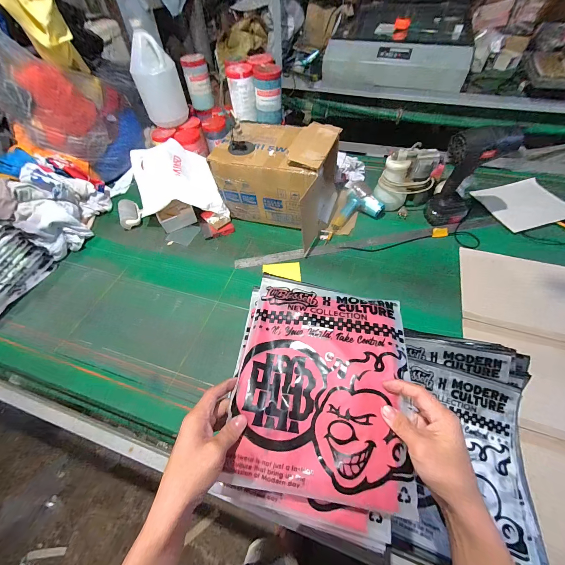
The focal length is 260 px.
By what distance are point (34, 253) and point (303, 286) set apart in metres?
0.909

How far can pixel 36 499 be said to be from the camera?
1300mm

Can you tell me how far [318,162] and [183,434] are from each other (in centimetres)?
70.0

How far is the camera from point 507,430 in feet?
1.692

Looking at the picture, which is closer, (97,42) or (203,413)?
(203,413)

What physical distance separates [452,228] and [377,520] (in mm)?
826

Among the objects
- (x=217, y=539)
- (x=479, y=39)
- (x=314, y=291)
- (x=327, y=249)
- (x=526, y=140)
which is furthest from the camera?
(x=479, y=39)

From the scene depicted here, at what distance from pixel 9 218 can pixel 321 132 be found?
3.236ft

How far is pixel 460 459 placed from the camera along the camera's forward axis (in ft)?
0.937

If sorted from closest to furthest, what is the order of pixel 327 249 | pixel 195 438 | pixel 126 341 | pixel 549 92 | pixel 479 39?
pixel 195 438 → pixel 126 341 → pixel 327 249 → pixel 549 92 → pixel 479 39

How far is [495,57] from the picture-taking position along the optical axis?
1.617 meters

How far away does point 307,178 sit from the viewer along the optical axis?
737mm

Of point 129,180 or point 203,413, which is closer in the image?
point 203,413

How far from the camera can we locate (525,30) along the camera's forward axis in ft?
5.201

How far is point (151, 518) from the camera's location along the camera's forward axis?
278 millimetres

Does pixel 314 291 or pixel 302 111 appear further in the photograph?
pixel 302 111

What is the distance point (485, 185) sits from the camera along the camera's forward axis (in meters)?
0.945

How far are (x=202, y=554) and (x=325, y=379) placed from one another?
132.3 centimetres

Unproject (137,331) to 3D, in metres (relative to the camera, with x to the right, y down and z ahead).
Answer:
(-0.408, 0.138, 0.744)

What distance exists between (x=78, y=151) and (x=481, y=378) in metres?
1.481

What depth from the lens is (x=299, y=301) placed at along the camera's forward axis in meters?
0.452

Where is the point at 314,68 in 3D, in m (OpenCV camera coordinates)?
(0.201, -1.328, 1.632)

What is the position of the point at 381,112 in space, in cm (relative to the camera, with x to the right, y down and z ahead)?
(60.6, -104.1, 161.9)
